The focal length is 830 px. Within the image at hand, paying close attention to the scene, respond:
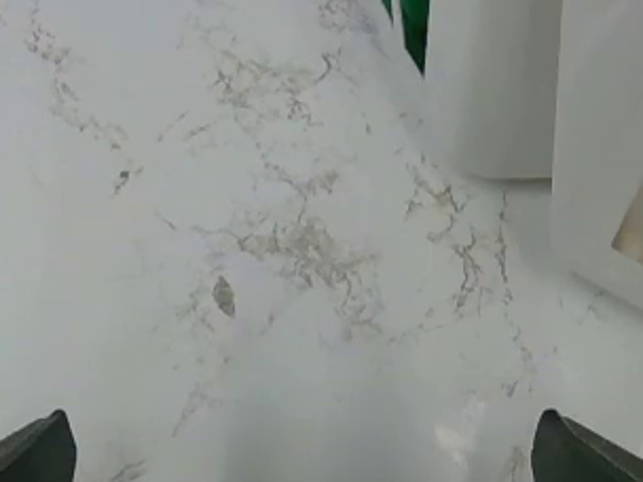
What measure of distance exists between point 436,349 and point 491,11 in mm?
87

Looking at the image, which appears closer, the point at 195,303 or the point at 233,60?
the point at 195,303

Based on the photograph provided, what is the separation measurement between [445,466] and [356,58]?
0.15m

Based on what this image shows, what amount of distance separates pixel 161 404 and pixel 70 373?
1.09 inches

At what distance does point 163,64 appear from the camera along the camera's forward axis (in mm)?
291

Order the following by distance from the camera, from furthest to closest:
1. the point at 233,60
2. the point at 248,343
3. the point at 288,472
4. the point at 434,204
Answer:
the point at 233,60 > the point at 434,204 > the point at 248,343 > the point at 288,472

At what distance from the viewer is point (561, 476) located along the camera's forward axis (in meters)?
0.13

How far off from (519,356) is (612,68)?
0.282 ft

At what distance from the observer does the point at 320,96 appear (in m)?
0.28

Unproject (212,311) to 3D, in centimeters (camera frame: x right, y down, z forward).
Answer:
(-3.1, 2.0, 23.3)

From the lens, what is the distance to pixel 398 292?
0.23 m

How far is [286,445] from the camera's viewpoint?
20.9 centimetres

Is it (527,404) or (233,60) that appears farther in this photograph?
(233,60)

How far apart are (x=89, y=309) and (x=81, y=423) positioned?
0.04 meters

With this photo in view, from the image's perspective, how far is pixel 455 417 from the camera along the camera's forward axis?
0.21 metres

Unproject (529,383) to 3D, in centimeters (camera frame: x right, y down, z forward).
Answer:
(5.5, 3.8, 21.8)

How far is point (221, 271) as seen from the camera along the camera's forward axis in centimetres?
24.0

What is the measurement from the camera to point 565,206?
7.99 inches

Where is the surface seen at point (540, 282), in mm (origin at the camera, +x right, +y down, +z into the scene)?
(62, 12, 236)

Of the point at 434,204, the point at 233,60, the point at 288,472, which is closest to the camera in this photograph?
the point at 288,472

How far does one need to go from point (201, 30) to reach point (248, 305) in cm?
11.6

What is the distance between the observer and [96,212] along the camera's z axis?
25.4 cm

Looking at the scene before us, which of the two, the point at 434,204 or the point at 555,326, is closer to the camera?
the point at 555,326
